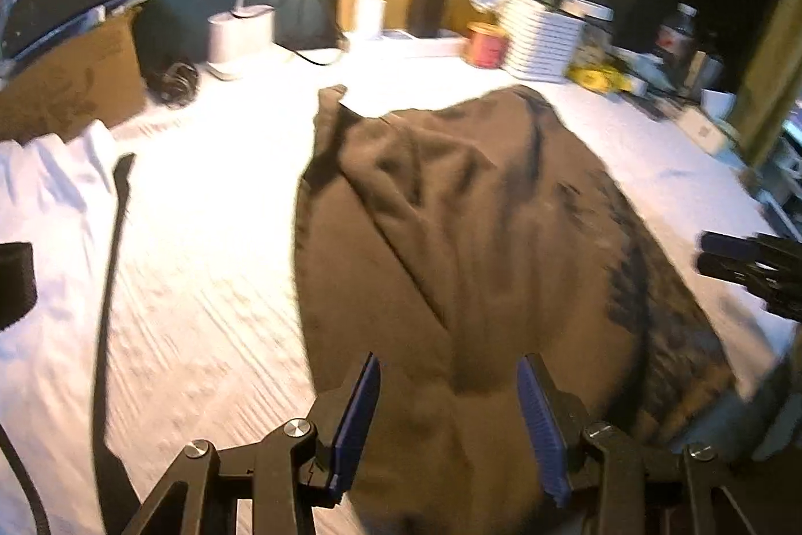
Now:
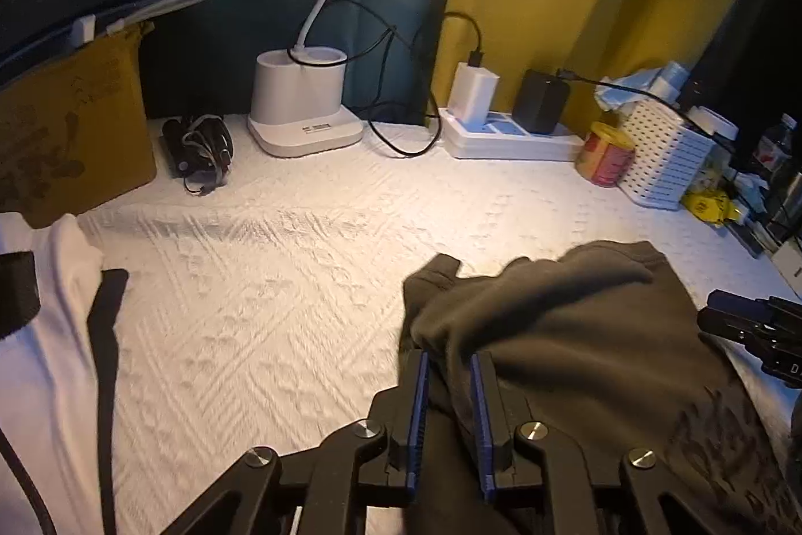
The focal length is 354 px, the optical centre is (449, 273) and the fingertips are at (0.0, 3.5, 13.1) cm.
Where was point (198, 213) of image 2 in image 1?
[180, 116]
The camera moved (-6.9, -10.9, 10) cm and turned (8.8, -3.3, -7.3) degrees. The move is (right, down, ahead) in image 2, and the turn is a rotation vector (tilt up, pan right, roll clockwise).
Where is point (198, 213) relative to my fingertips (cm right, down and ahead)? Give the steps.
In image 1: (180, 116)
Lens distortion: too large to triangulate
Depth by eye ≈ 18.5 cm
Right of the camera ≈ -16.3 cm
Down from the camera ≈ -3.9 cm
From the fingertips = (right, down, depth) - fingertips = (-16.3, -3.9, 18.5) - (0.0, 3.5, 13.1) = (-16.3, -7.4, 5.4) cm
Would the fingertips close on that exact spot? no
